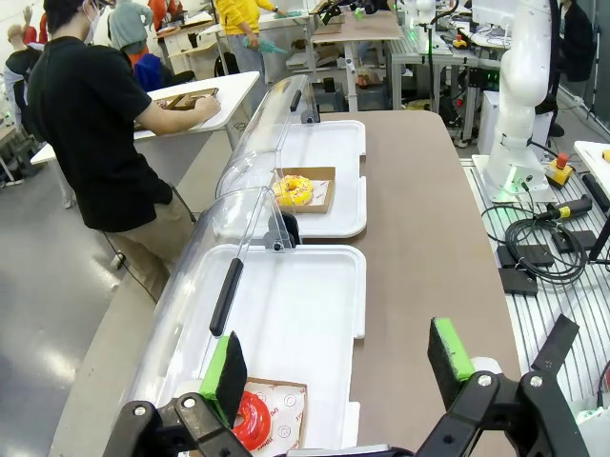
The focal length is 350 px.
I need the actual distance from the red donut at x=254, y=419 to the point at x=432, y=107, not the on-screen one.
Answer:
That's roughly 2174mm.
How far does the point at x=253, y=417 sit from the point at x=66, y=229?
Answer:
Roughly 2718mm.
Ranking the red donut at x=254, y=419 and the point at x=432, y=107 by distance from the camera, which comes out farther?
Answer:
The point at x=432, y=107 is further away.
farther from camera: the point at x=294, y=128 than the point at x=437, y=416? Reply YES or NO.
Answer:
YES
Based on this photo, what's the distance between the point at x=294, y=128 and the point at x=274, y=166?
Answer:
~449mm
